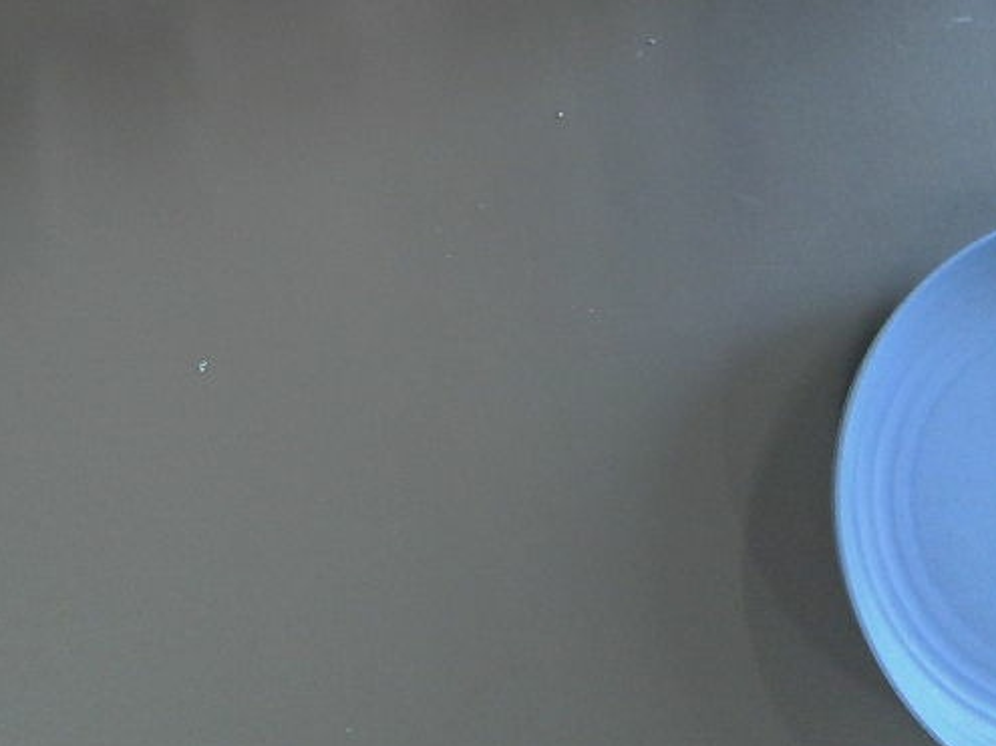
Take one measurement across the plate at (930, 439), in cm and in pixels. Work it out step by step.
True size ≈ 16.6 cm
Opposite edges: (928, 278), (928, 730)
Size in the image = 730 − 278 = 452 px
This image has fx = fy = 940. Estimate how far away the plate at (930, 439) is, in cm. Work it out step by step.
Distance from the camera = focal length × true size ÷ size in the image = 940 × 16.6 ÷ 452 = 34.5 cm
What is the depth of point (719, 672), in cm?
35.2
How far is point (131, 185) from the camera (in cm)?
35.8
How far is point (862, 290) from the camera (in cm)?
37.1
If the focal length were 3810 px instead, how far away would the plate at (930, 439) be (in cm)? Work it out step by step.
Distance from the camera = focal length × true size ÷ size in the image = 3810 × 16.6 ÷ 452 = 139.9 cm
